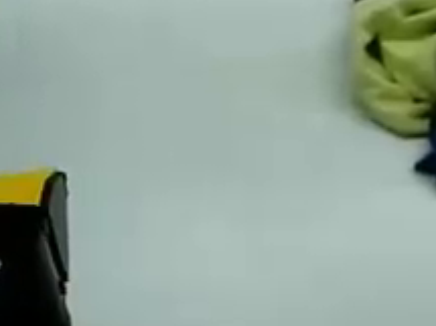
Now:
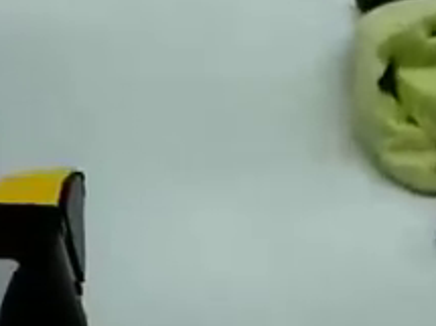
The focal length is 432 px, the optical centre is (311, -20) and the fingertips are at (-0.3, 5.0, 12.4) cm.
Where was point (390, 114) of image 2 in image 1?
[376, 72]
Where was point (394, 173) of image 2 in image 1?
[378, 117]
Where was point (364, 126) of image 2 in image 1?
[355, 84]
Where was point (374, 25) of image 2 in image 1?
[361, 8]
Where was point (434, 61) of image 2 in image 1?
[410, 34]
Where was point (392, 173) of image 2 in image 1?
[377, 117]
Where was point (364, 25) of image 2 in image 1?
[355, 11]
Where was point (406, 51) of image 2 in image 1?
[387, 26]
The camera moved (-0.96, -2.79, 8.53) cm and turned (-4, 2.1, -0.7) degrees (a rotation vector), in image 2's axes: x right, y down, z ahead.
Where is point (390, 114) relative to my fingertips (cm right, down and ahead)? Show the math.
In image 1: (376, 72)
Lens distortion: small
Corrected for the turn = (376, 72) rotated by (4, -2.1, 0.7) degrees = (358, 41)
Parallax in y = 41 - 114 = -73 px
Pixels from centre = 41 - (-20) = 61 px
Depth = (focal length · move down - pixels from centre · move ahead) / parallax = (432 · (-2.79) - 61 · 8.53) / (-73) = (-1205.28 - 520.33) / (-73) = -1725.61 / (-73) = 23.6 cm
Right of the camera ≈ 4.5 cm
Down from the camera ≈ 7.7 cm
From the fingertips = (right, down, depth) - fingertips = (4.5, 7.7, 23.6) - (-0.3, 5.0, 12.4) = (4.8, 2.7, 11.2) cm
If I closed now, would that point be between the fingertips? no
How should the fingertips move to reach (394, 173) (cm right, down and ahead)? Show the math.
In image 1: (378, 117)
Lens distortion: too large to triangulate
Estimated depth ≈ 22.2 cm
Right of the camera ≈ 4.6 cm
Down from the camera ≈ 10.8 cm
From the fingertips = (right, down, depth) - fingertips = (4.6, 10.8, 22.2) - (-0.3, 5.0, 12.4) = (4.9, 5.8, 9.8) cm
If I closed now, would that point be between the fingertips? no
